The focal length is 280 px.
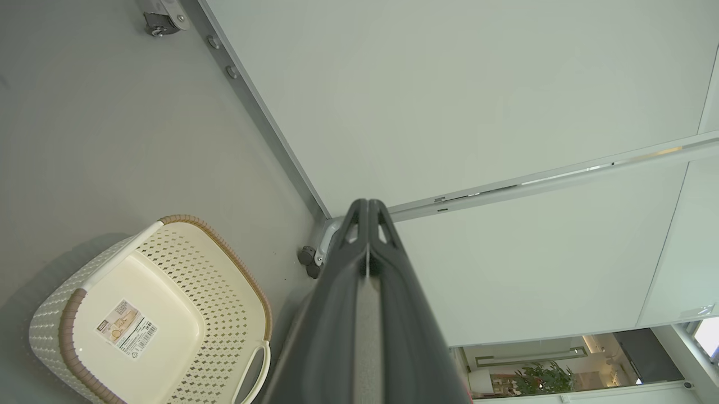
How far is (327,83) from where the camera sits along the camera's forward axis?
74.4 cm

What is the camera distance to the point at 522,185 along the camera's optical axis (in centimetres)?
86.3

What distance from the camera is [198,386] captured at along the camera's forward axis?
17.86 inches

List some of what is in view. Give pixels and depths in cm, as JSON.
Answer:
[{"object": "basket", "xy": [219, 292], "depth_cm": 50.9}]

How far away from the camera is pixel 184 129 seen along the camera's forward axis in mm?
610

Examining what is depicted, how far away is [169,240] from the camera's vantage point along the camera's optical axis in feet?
1.42

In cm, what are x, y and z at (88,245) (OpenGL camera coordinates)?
(-41.7, -8.2, -40.2)

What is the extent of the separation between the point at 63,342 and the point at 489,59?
86.6 cm

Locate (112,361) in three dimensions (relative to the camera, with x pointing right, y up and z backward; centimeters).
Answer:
(-37.1, -25.4, -38.7)

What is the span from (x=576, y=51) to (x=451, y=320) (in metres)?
1.17

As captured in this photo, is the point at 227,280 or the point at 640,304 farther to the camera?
the point at 640,304

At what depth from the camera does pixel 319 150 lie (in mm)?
868

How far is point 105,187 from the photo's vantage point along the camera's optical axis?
0.44m

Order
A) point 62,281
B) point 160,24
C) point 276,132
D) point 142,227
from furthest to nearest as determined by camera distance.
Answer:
point 276,132, point 160,24, point 142,227, point 62,281

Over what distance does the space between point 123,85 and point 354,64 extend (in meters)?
0.50

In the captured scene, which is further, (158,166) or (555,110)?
(555,110)

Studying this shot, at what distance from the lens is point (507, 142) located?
77.6cm

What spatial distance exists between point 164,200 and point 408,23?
0.65m
